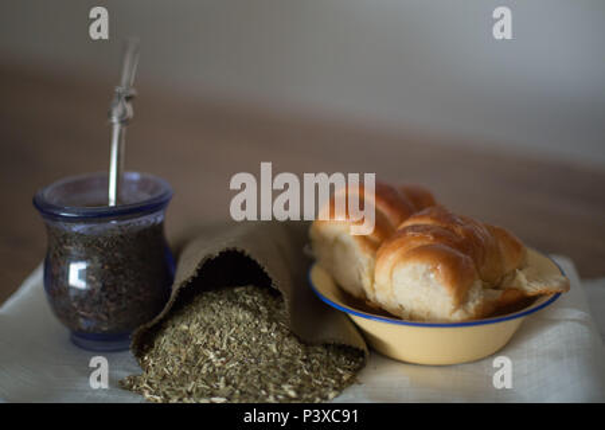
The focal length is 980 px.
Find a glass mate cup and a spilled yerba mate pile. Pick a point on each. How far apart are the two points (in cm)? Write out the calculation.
Glass mate cup: at (106, 255), depth ≈ 58.7 cm
Spilled yerba mate pile: at (239, 354), depth ≈ 56.1 cm
Gap across the image ≈ 9.9 cm
Depth gap = 58.7 - 56.1 = 2.6 cm
Straight-line distance = √(gap across the image² + depth gap²) = √(9.9² + 2.6²) = 10.2 cm
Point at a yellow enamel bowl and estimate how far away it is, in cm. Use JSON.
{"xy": [430, 333], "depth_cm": 55.4}
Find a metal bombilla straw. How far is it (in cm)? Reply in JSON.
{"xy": [121, 118], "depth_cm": 60.9}
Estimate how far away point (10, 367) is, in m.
0.57
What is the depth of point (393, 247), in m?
0.57
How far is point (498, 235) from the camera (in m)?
0.59
